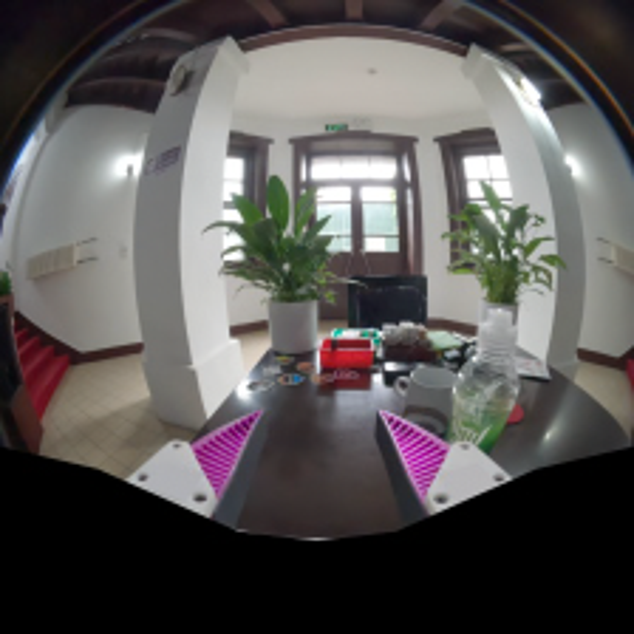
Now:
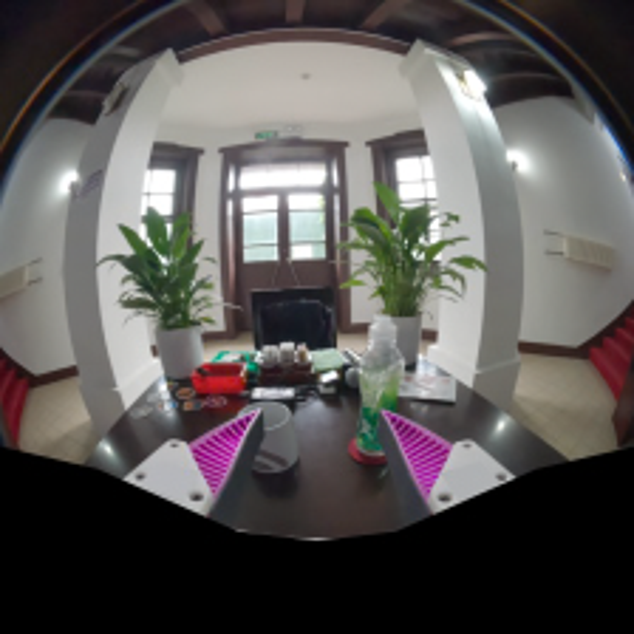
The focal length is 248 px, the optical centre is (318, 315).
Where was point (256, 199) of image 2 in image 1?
[329, 190]
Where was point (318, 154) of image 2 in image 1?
[388, 148]
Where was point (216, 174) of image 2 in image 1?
[287, 163]
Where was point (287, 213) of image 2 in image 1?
[360, 205]
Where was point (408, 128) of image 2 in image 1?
[473, 127]
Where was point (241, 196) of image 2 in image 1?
[314, 187]
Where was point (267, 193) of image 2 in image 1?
[340, 185]
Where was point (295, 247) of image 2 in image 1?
[369, 239]
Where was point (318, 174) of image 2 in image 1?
[389, 168]
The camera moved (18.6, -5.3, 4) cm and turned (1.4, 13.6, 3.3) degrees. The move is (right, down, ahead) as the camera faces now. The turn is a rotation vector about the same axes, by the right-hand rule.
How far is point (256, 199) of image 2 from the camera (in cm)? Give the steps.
In image 1: (329, 190)
Lens distortion: too large to triangulate
Estimated depth ≈ 344.0 cm
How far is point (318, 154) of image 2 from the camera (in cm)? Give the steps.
In image 1: (388, 148)
Lens distortion: too large to triangulate
Estimated depth ≈ 328.9 cm
